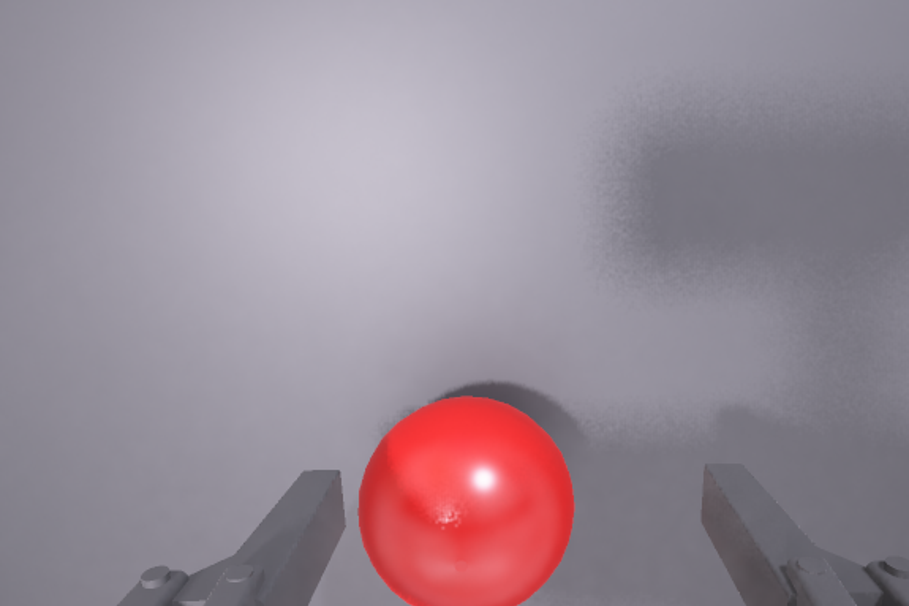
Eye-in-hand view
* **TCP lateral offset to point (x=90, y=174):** 0.139 m to the left
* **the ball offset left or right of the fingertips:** 0.015 m to the left
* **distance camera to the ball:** 0.167 m
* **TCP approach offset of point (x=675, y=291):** 0.071 m
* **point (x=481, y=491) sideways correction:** 0.011 m to the left
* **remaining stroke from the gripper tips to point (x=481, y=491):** 0.008 m
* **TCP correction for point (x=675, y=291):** 0.053 m to the right, 0.039 m up
